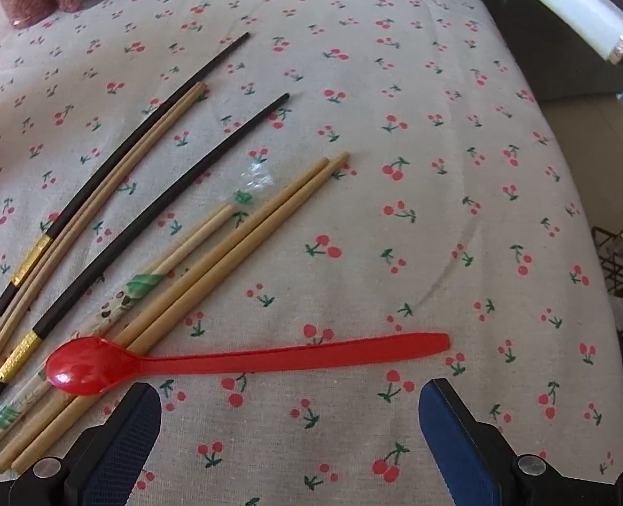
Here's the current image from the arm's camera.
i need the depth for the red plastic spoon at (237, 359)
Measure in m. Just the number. 0.167
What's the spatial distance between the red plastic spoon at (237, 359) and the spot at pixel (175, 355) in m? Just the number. 0.029
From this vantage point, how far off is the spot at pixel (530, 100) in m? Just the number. 0.264
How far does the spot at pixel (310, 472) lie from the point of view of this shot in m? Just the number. 0.148
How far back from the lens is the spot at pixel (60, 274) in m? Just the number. 0.176
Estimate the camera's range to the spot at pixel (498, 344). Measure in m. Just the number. 0.177
